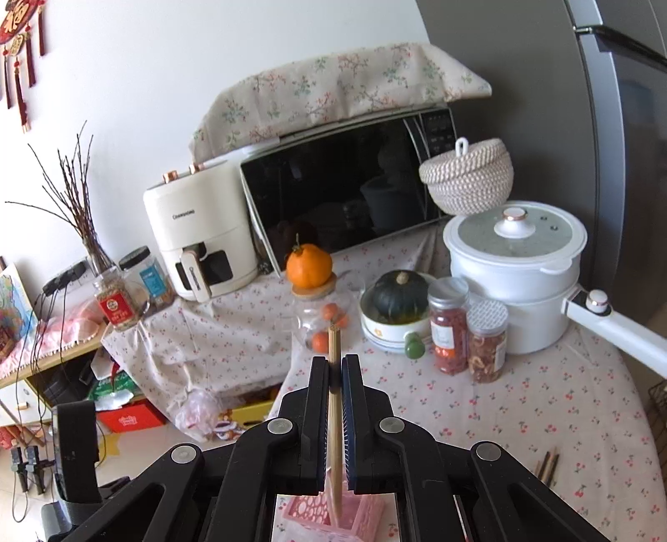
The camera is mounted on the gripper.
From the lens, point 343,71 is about 46.4 cm away.
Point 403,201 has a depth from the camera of 63.5 cm.
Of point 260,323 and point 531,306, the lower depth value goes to point 531,306.
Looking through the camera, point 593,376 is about 32.7 cm away.
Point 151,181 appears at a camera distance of 75.4 cm.
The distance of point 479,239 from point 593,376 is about 28.7 cm.
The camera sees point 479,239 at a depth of 42.0 cm.
